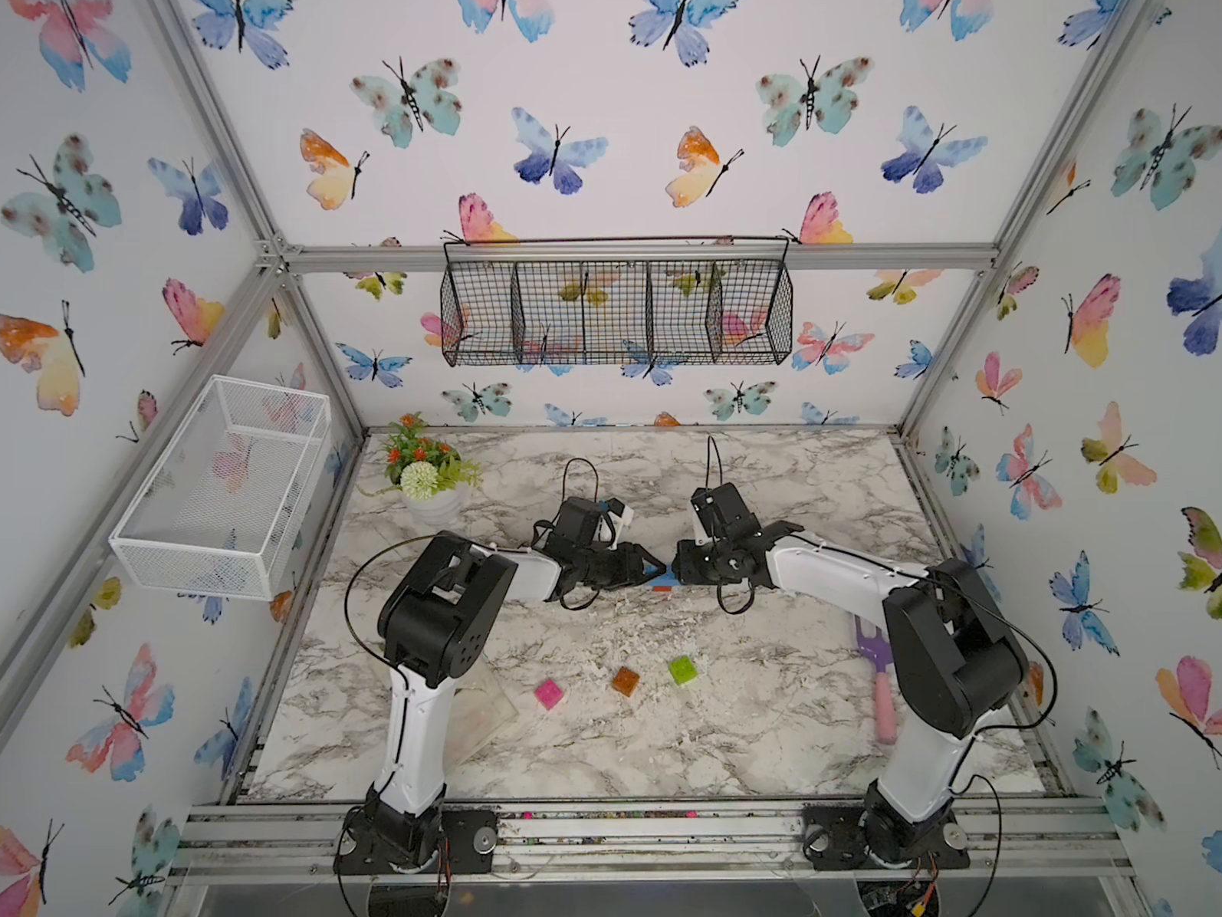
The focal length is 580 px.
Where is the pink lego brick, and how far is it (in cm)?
(549, 694), 86.3 cm
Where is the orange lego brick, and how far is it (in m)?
(625, 681), 0.875 m
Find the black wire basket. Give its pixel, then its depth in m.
(613, 300), 0.991 m
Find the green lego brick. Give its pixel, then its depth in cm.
(683, 671), 89.1 cm
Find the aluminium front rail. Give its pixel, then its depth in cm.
(1016, 843), 76.1 cm
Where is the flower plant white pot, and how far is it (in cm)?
(430, 474), 93.9 cm
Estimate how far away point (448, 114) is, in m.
0.813
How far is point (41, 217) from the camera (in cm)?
59.9
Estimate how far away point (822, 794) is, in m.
0.799
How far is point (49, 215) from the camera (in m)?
0.607
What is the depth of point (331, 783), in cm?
80.3
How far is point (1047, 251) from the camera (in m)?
0.933
